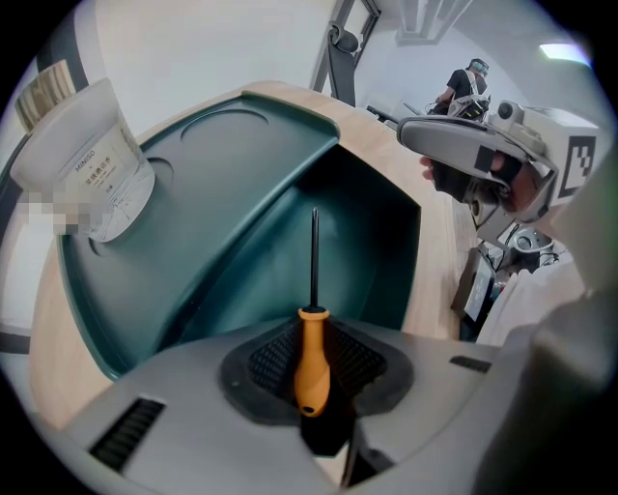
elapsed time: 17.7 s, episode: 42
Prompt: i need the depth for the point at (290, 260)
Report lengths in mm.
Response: 132 millimeters

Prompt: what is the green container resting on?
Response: the green container is resting on a light wooden table.

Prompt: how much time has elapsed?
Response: 17.7 s have elapsed.

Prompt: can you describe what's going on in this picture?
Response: a gripper holds an orange-handled screwdriver in front of a dark green container on a wooden table, with a bottle on the left and a person in the background.

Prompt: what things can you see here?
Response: i can see a screwdriver, a green container, a bottle, a wooden table, gripper parts and a person in the background.

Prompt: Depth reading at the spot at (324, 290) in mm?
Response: 130 millimeters

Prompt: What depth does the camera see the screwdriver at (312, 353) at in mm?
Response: 94 millimeters

